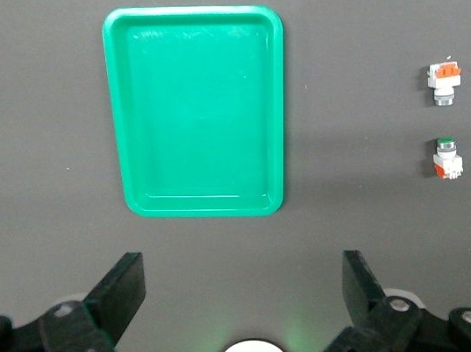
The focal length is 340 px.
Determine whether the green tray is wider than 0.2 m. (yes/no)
yes
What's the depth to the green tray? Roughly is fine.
~0.55 m
